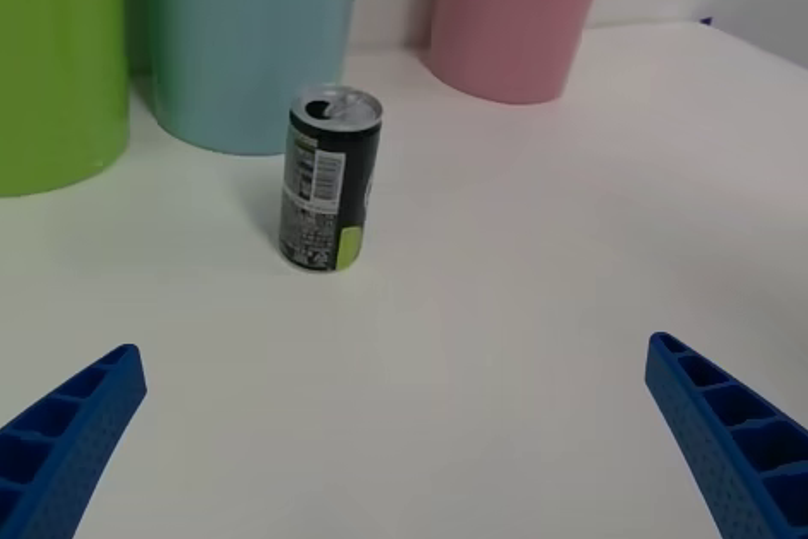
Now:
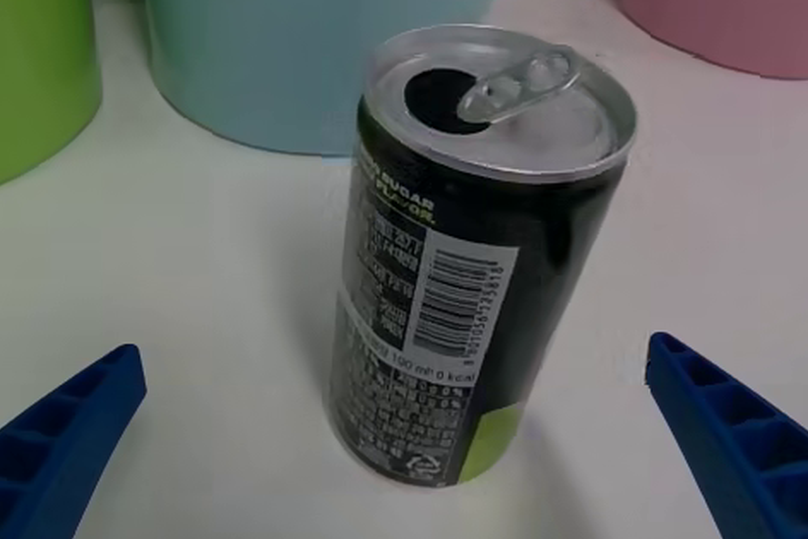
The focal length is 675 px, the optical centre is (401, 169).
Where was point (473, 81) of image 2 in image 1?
[328, 103]
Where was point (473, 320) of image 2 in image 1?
[334, 183]
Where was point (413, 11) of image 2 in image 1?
[302, 76]
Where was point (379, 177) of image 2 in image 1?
[298, 134]
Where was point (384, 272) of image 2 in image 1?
[301, 170]
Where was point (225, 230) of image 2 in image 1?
[215, 189]
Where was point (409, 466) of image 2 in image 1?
[315, 260]
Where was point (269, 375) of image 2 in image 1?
[250, 240]
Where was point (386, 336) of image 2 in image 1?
[303, 196]
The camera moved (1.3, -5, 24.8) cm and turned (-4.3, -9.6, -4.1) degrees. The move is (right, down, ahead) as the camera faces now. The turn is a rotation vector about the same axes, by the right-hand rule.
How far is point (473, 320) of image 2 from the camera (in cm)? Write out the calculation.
Same point in image 1: (334, 183)
Lens distortion: small
Corrected for the turn = (334, 183) rotated by (4.3, 9.6, 4.1) degrees = (448, 131)
Parallax in y = 131 - 320 = -189 px
Pixels from centre = 131 - 169 = -38 px
Depth = (focal length * move down - pixels from centre * move ahead) / parallax = (675 * (-5) - (-38) * 24.8) / (-189) = (-3375 - (-942.4)) / (-189) = -2432.6 / (-189) = 12.9 cm
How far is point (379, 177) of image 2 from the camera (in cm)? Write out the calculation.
Same point in image 1: (298, 134)
Lens distortion: small
Corrected for the turn = (298, 134) rotated by (4.3, 9.6, 4.1) degrees = (416, 80)
Parallax in y = 80 - 177 = -97 px
Pixels from centre = 80 - 169 = -89 px
Depth = (focal length * move down - pixels from centre * move ahead) / parallax = (675 * (-5) - (-89) * 24.8) / (-97) = (-3375 - (-2207.2)) / (-97) = -1167.8 / (-97) = 12.0 cm
